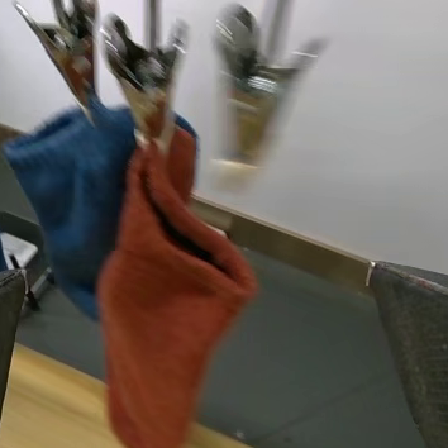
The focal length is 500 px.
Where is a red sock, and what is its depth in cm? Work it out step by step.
Pixel: (176, 281)
Endpoints: (99, 284), (231, 319)
Size in pixels = √((231 - 99)² + (319 - 284)²) = 137 px
Physical size ≈ 6.2 cm
Depth = focal length × physical size / size in pixels = 500 × 6.2 / 137 = 22.6 cm
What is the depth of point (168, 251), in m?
0.204
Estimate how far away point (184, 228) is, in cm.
20.2
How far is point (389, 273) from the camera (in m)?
0.096
